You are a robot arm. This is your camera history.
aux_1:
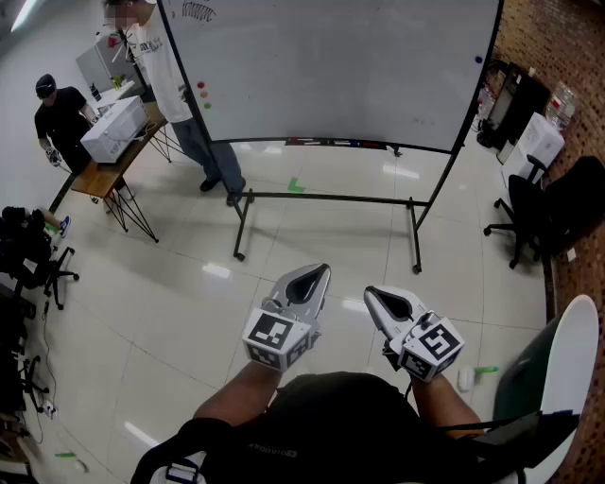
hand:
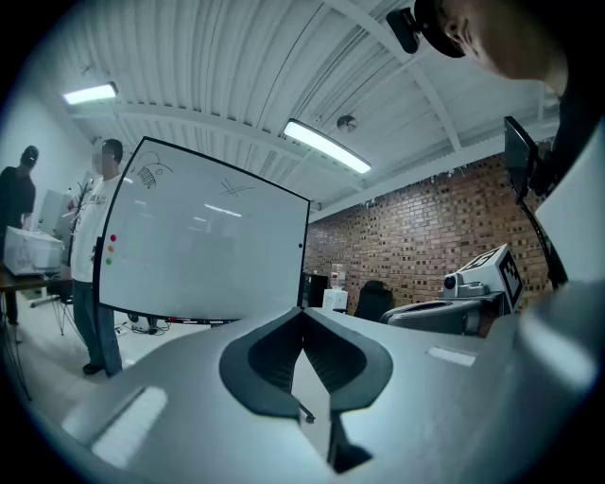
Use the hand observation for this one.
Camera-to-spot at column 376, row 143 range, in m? Approx. 1.65m.
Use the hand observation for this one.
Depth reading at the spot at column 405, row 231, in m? Approx. 1.73m.
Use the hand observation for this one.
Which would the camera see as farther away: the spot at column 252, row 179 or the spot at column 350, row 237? The spot at column 350, row 237.
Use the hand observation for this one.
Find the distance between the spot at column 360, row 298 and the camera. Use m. Approx. 1.96m.
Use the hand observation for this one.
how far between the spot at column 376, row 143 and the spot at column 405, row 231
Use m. Approx. 1.29m.
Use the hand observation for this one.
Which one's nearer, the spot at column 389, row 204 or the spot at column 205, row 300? The spot at column 205, row 300.
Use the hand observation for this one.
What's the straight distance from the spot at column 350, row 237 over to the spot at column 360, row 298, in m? Approx. 1.14m.
